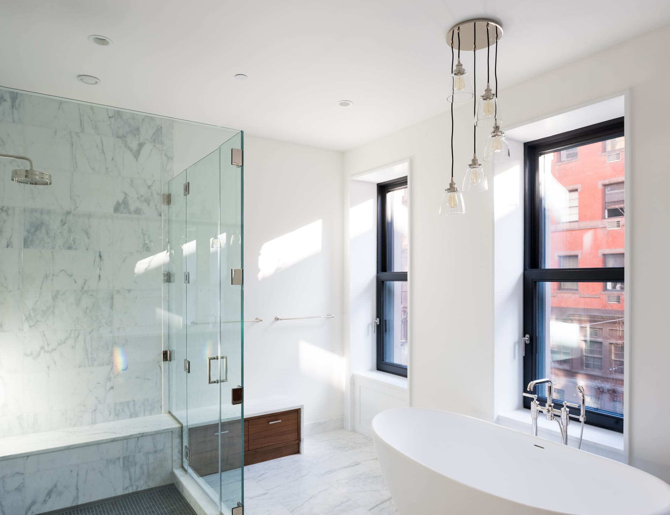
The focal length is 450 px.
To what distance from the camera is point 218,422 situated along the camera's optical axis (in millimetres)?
2406

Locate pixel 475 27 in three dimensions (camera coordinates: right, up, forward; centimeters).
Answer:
(67, 109, 214)

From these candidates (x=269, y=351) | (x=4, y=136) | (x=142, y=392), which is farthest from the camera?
(x=269, y=351)

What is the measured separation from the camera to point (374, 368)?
4418 millimetres

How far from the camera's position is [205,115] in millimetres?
3324

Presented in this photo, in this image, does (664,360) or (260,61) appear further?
(260,61)

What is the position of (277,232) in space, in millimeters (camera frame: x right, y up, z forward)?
(-504, 220, 3963)

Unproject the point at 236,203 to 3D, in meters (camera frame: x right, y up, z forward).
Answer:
(-0.52, 0.28, 2.38)

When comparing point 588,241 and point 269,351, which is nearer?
point 588,241

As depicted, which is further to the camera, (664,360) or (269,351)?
(269,351)

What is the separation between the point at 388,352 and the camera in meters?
4.33

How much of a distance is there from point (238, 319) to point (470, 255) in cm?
164

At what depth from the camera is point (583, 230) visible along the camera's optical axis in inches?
111

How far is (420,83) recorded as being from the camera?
2.79 metres

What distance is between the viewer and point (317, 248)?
4.20 meters

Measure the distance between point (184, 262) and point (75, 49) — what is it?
1.22 m

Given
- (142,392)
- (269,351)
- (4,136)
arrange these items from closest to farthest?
(4,136) → (142,392) → (269,351)

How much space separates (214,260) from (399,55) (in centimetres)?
149

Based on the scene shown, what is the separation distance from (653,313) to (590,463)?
0.77 meters

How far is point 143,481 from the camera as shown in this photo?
2326 mm

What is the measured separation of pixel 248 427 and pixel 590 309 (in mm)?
2542

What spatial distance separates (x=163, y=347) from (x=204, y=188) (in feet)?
2.96

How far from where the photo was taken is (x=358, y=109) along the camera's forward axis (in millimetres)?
3236
